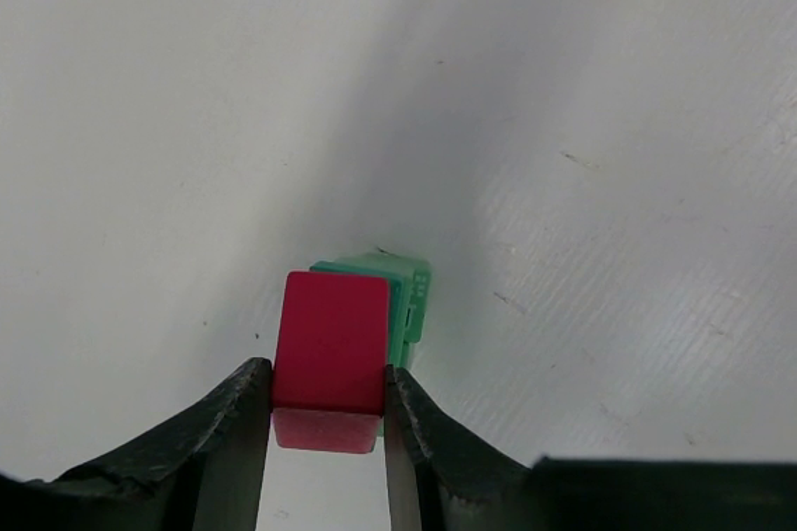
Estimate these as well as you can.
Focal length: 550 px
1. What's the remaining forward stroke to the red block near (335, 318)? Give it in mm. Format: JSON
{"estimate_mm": 13}
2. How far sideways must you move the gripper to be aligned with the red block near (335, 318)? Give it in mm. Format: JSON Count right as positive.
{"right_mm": 2}
